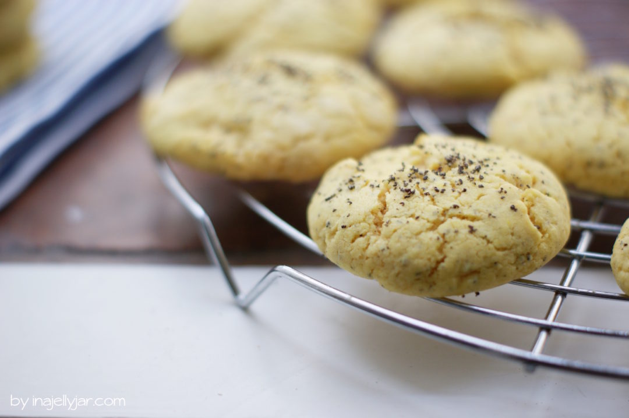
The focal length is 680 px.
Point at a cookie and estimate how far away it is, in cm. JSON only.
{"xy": [440, 216], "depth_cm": 15.4}
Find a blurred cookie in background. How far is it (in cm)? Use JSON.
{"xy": [272, 115], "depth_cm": 19.1}
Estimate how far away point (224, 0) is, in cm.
26.4
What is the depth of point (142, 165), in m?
0.24
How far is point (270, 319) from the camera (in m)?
0.17
